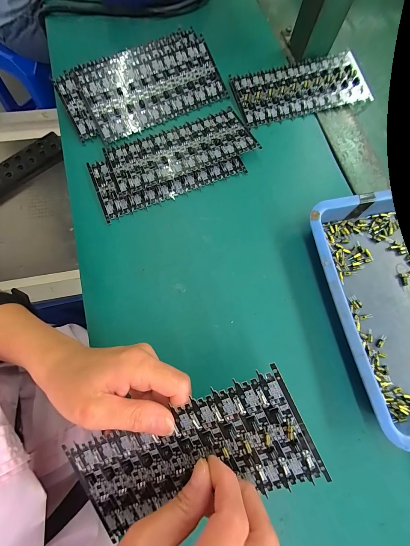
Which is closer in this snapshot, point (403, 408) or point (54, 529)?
point (403, 408)

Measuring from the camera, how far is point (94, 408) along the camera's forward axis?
14.7 cm

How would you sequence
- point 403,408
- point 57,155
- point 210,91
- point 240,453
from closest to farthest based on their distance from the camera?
point 240,453
point 403,408
point 210,91
point 57,155

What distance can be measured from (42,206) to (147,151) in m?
0.328

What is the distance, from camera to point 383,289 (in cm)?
23.5

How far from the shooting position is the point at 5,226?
46.5cm

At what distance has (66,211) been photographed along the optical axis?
48.0 cm

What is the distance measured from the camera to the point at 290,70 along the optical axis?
30.7 centimetres

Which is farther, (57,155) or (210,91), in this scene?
(57,155)

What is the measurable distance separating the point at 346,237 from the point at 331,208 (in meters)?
0.037

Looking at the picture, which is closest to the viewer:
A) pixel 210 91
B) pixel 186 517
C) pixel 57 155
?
pixel 186 517

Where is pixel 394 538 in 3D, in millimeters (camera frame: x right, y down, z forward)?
(148, 207, 186)

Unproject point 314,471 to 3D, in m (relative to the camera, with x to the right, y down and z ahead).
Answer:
(0.069, 0.124, 0.149)

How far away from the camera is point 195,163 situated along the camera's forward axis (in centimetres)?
26.4

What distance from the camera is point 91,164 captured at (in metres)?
0.275

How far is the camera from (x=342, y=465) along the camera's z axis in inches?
7.86

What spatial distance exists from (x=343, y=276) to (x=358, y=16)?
427 millimetres

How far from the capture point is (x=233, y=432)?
155 mm

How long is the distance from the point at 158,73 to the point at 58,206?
1.058 feet

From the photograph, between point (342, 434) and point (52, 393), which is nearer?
point (52, 393)

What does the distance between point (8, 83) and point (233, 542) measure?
1363 millimetres

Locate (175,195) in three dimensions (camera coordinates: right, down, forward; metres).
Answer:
(-0.033, -0.086, 0.265)

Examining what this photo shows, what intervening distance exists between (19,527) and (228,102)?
43.9 cm
